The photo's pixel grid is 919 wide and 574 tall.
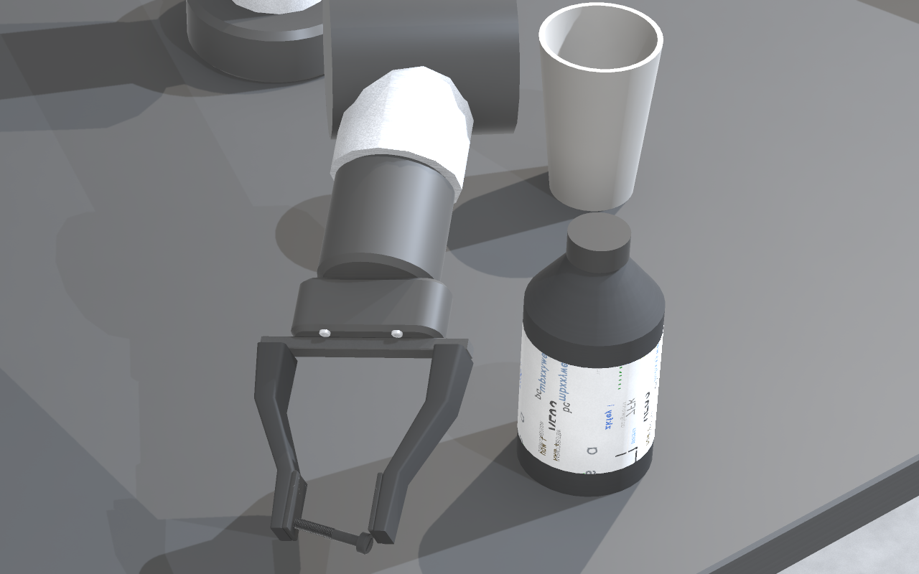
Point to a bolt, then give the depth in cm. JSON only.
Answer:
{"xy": [357, 541], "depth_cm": 136.9}

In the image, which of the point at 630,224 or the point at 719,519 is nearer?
the point at 719,519

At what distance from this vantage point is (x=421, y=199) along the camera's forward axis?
1427mm

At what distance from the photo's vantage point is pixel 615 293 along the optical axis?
4.892 feet

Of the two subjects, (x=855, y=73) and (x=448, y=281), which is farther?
(x=855, y=73)

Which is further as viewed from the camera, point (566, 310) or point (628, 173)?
point (628, 173)

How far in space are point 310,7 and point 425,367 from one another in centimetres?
28.6

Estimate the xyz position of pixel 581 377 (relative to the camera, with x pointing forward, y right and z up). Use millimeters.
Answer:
(1502, 57, -43)

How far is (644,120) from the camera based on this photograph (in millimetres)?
1704

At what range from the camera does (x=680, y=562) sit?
1515mm

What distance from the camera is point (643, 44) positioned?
1.708m

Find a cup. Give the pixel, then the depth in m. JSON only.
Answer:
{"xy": [596, 100], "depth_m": 1.674}

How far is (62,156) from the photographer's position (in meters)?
1.757

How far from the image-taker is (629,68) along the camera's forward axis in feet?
5.460

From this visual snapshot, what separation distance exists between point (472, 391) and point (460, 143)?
0.197 metres

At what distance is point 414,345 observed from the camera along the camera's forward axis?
1408mm

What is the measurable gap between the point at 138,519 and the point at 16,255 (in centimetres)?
21.8

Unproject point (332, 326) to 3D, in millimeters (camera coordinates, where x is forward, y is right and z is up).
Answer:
(1416, -57, -18)

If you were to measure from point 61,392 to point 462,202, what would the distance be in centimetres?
26.1
